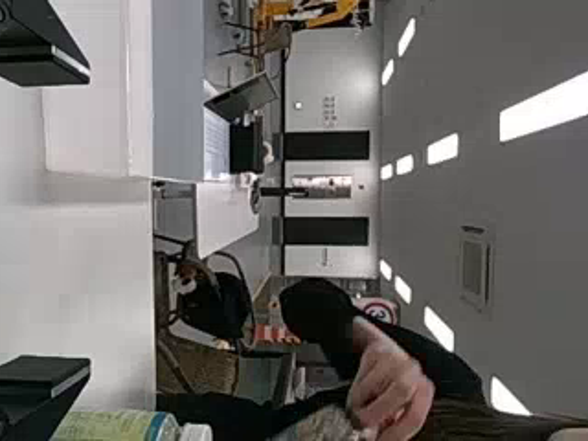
camera to the spot at pixel (219, 226) distance pls
Spell it out.
Five feet

camera to the spot at pixel (531, 390) distance pls
Spell it out.
Ten feet

Could you tell me how far apart the spot at pixel (550, 111) and the spot at pixel (572, 280) really are? Spell it out.
Four feet

depth from camera for the spot at pixel (550, 111)
Spell it out.
Nine feet

Tell which is farther away: the spot at pixel (474, 361) or the spot at pixel (118, 315).
The spot at pixel (474, 361)

Do you think the spot at pixel (572, 280) or the spot at pixel (408, 59) is closer to the camera?
The spot at pixel (572, 280)

Next, the distance between the spot at pixel (118, 315) and the spot at pixel (531, 390). Spell it out.
Eleven feet

